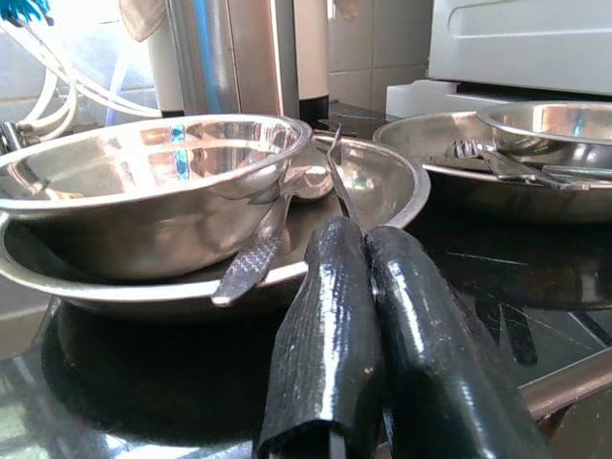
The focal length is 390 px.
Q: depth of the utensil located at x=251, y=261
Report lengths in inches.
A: Looks like 4.6 in.
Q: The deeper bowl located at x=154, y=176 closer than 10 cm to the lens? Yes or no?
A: no
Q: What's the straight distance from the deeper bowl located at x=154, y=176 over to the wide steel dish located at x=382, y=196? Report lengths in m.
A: They're about 0.131 m apart.
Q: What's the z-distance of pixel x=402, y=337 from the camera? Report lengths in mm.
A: Roughly 60 mm from the viewpoint.
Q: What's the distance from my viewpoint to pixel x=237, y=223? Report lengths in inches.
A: Roughly 6.5 in from the viewpoint.
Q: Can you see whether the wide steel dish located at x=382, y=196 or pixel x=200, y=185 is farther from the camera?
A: The wide steel dish located at x=382, y=196 is farther.
